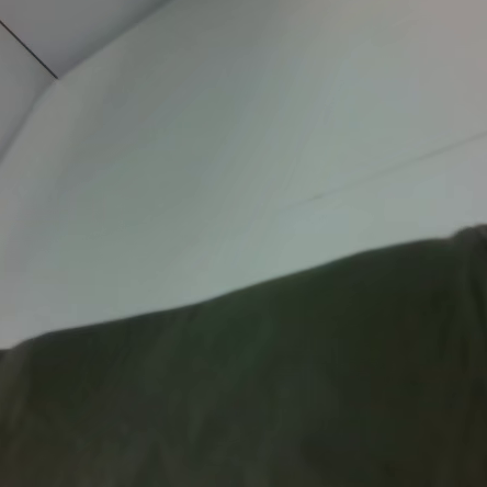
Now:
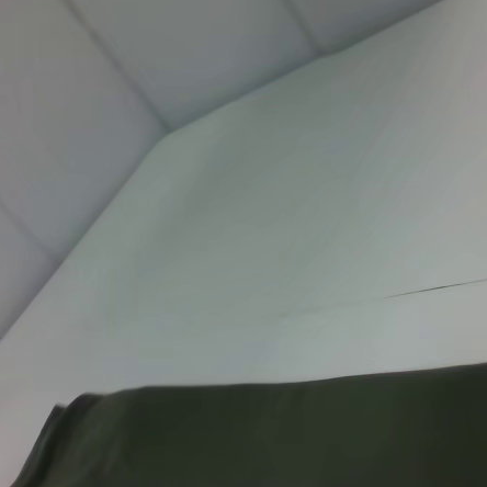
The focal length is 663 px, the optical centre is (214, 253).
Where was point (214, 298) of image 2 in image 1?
[109, 237]
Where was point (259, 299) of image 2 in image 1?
[152, 231]
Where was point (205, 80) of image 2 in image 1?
[84, 19]
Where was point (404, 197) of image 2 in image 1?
[282, 110]
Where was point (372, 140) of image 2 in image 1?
[250, 59]
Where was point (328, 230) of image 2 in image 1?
[213, 153]
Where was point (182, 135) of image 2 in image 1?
[69, 80]
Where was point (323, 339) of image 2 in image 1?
[213, 258]
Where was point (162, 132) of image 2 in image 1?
[49, 79]
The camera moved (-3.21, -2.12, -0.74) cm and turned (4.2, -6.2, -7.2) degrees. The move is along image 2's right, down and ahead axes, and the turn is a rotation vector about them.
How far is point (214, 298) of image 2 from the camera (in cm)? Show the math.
Match in image 1: (109, 237)
Lens distortion: small
Corrected for the turn = (109, 237) rotated by (-4.2, 6.2, 7.2) degrees = (181, 277)
Disparity in x = 181 − 214 = -33 px
Pixels from centre = 181 − 214 = -33 px
Depth = (focal length × move right − pixels from centre × move ahead) ÷ disparity = (663 × (-3.21) − (-33) × (-0.74)) ÷ (-33) = (-2128.23 − 24.42) ÷ (-33) = -2152.65 ÷ (-33) = 65.2 cm
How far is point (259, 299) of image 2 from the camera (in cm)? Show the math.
Match in image 1: (152, 231)
Lens distortion: small
Corrected for the turn = (152, 231) rotated by (-4.2, 6.2, 7.2) degrees = (224, 276)
Disparity in x = 224 − 259 = -35 px
Pixels from centre = 224 − 214 = 10 px
Depth = (focal length × move right − pixels from centre × move ahead) ÷ disparity = (663 × (-3.21) − 10 × (-0.74)) ÷ (-35) = (-2128.23 − (-7.4)) ÷ (-35) = -2120.83 ÷ (-35) = 60.6 cm
